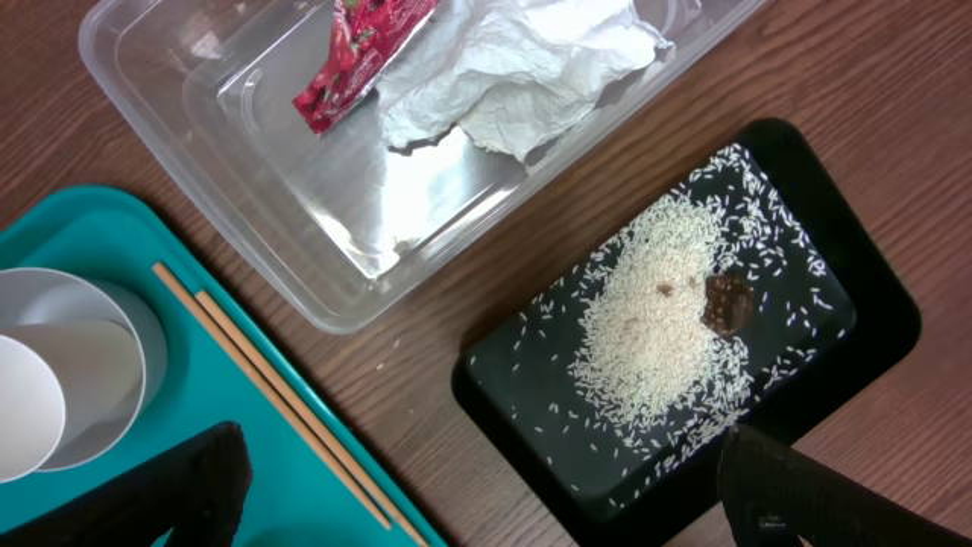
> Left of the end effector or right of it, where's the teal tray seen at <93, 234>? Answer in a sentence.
For the teal tray seen at <93, 234>, it's left.
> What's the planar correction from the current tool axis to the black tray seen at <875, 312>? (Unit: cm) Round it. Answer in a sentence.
Shift 28 cm right and 10 cm down.
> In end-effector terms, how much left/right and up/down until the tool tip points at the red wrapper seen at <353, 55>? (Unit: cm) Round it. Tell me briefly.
Roughly 8 cm left and 7 cm up.
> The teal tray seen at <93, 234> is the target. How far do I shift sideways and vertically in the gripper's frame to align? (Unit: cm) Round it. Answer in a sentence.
Move 26 cm left and 4 cm down.
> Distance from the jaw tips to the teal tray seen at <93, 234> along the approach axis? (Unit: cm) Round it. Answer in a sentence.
That'd be 23 cm.
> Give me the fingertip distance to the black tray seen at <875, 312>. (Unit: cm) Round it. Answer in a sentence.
Distance is 38 cm.
